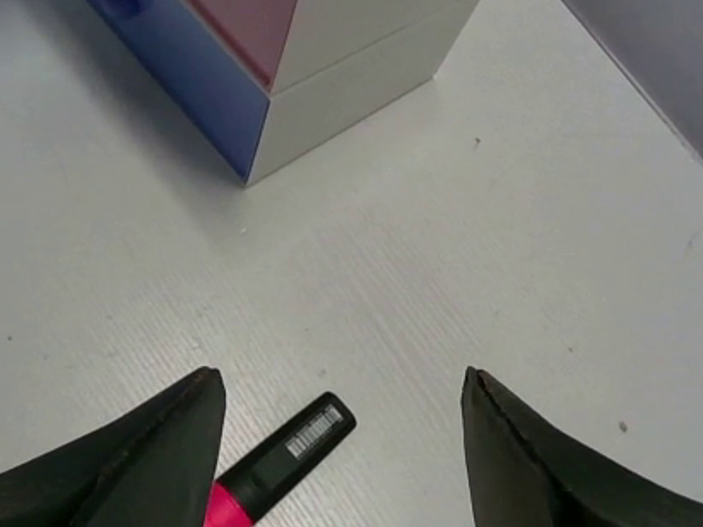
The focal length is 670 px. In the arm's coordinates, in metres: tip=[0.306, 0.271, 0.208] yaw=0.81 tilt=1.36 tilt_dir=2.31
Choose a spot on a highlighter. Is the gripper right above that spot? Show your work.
Highlighter: pixel (260, 479)
Going straight down, the gripper lands at: (232, 513)
Offset right in the picture ≈ 0.012 m
Offset up in the picture ≈ 0.015 m
Picture right, in the arm's axes = (cos(yaw), sin(yaw)) = (cos(0.81), sin(0.81)) = (0.689, 0.724)
Picture up, in the arm's axes = (-sin(yaw), cos(yaw)) = (-0.724, 0.689)
Move = offset right × picture right + offset up × picture up = 0.012 × (0.689, 0.724) + 0.015 × (-0.724, 0.689) = (-0.003, 0.019) m
Goal = tip + move = (0.306, 0.271) + (-0.003, 0.019) = (0.303, 0.290) m
Distance to move = √((-0.003)² + 0.019²) = 0.019 m
Lined up (within 0.02 m)? 0.019 < 0.02, so yes
